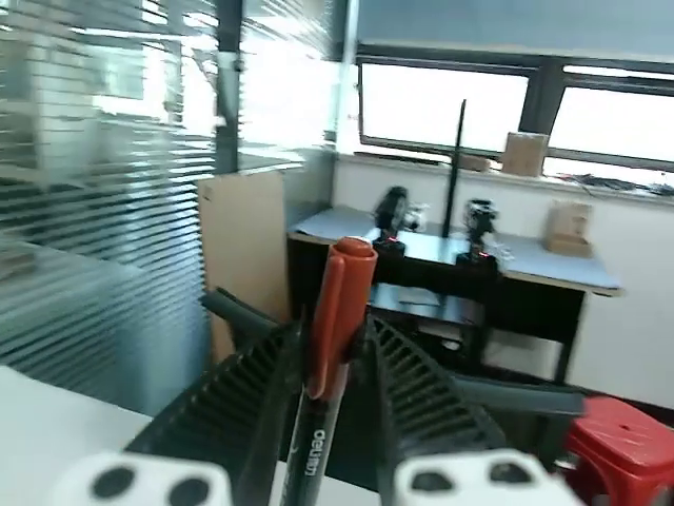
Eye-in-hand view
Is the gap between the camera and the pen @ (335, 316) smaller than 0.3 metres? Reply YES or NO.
YES
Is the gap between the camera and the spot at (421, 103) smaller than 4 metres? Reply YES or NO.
YES
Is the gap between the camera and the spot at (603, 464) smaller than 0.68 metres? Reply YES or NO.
NO
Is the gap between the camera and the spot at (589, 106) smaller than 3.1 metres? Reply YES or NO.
YES
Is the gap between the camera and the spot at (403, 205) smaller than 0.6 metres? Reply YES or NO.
NO
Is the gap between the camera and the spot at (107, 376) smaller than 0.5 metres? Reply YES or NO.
NO
